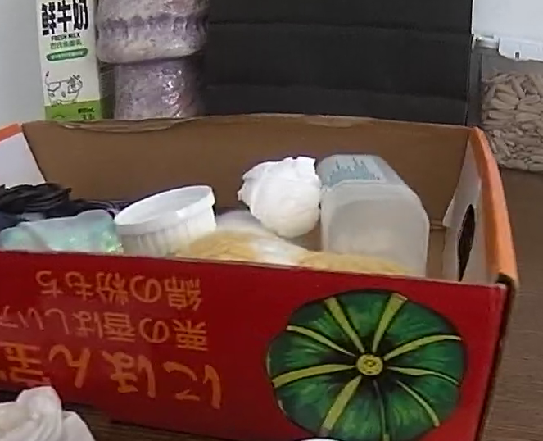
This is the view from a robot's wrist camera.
the spot at pixel (x=121, y=311) observed depth (meters) ... 0.186
more distant: the spot at pixel (x=25, y=179) or the spot at pixel (x=203, y=300) ... spot at pixel (x=25, y=179)
deeper of the spot at pixel (x=280, y=170) and the spot at pixel (x=154, y=33) ... spot at pixel (x=154, y=33)
far object the spot at pixel (x=493, y=93) vs the spot at pixel (x=146, y=273) ... spot at pixel (x=493, y=93)
3D dist the spot at pixel (x=493, y=93) to the spot at pixel (x=280, y=170) (meters) ... 0.344
true distance the spot at pixel (x=146, y=273) to the spot at pixel (x=203, y=300) (meters) ... 0.019
